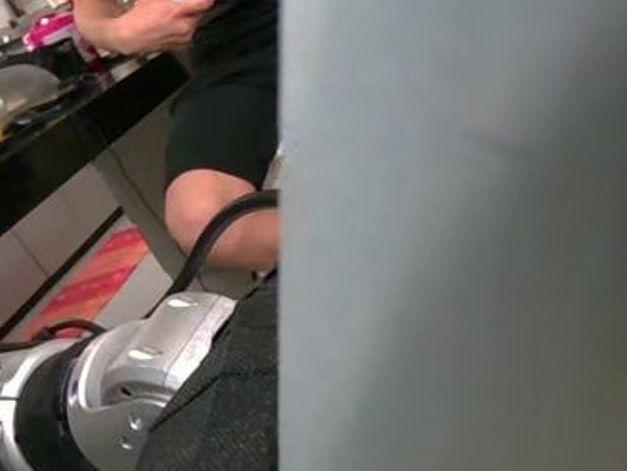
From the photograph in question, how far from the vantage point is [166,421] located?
7.4 centimetres

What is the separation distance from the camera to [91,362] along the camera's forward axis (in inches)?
11.33

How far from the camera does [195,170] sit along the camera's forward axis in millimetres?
1019

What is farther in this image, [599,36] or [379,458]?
[379,458]

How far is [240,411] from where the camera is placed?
0.224ft

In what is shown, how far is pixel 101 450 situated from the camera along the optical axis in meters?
0.282

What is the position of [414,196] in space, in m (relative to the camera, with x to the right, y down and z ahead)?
(0.007, -0.003, 0.045)

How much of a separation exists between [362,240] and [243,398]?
28 millimetres

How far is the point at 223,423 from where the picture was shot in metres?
0.068

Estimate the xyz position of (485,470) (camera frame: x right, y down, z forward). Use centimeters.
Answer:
(1.4, 1.9, 5.4)

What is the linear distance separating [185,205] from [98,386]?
2.336 ft

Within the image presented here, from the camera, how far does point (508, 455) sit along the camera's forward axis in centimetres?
5.3

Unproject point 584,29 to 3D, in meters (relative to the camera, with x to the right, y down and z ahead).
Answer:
(0.015, -0.011, 0.036)

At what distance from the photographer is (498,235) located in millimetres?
46

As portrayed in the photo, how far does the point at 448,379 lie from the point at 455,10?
28 millimetres

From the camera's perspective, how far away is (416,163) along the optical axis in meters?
0.043

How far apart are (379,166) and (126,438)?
10.24 inches
